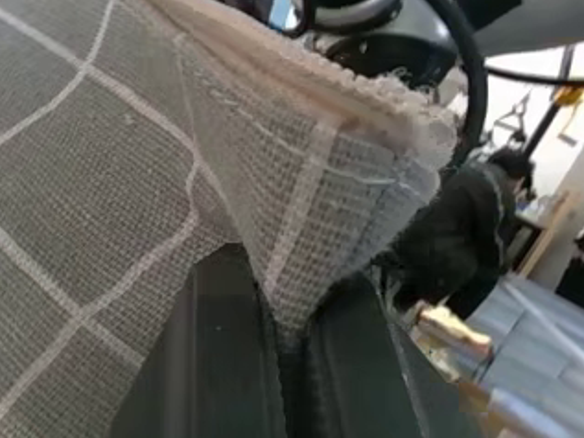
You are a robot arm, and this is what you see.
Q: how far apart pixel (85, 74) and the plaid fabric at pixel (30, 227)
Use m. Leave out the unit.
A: 0.031
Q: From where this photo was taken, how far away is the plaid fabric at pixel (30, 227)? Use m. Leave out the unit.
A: 0.116
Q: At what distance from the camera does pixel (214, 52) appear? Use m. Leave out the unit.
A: 0.107
